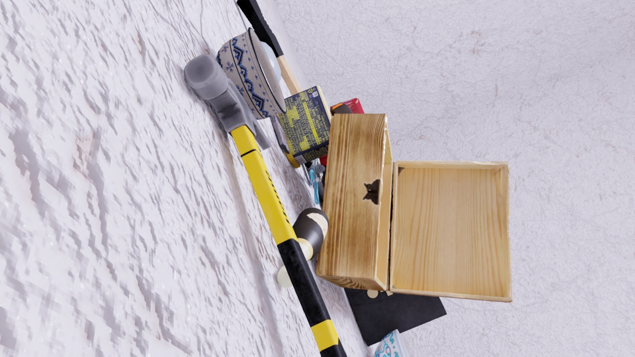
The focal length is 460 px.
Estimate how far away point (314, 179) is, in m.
0.96
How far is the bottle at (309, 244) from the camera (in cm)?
55.9
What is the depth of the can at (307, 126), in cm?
90.5
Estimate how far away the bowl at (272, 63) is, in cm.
94.3
